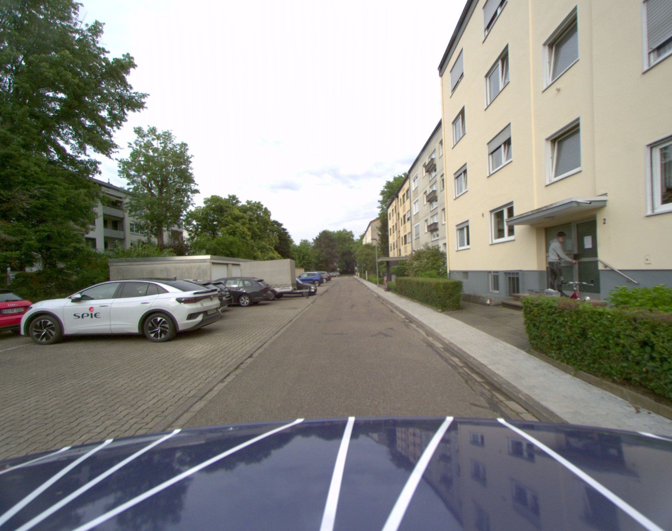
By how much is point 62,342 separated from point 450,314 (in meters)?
10.5

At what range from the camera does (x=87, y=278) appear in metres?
17.5

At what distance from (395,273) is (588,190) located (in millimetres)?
15152

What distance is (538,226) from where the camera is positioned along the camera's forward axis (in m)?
8.17

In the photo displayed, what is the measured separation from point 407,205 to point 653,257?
106ft

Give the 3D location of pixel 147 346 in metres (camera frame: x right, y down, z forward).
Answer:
(-4.72, 2.05, 7.59)

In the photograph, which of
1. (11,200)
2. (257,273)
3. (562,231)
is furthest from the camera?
(257,273)

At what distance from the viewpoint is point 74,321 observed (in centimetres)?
739

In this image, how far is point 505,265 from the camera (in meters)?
10.4

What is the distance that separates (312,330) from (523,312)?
18.2 feet

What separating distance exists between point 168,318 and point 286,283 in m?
10.6

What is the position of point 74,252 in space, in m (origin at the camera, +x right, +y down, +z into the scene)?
(-11.65, -0.56, 13.78)

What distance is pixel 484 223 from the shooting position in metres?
11.9

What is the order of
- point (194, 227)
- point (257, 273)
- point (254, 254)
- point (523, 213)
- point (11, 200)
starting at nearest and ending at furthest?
point (523, 213), point (11, 200), point (257, 273), point (254, 254), point (194, 227)

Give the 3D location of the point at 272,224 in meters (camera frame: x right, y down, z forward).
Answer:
(-11.35, -7.41, 54.24)

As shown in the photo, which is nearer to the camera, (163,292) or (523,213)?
(163,292)

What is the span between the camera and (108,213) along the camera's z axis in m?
37.5

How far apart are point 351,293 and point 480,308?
1236 cm

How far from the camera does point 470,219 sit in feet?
43.8

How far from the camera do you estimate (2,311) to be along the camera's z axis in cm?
823

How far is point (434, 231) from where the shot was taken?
25.7 metres

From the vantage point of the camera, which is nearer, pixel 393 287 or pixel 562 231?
pixel 562 231

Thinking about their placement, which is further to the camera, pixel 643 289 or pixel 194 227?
pixel 194 227
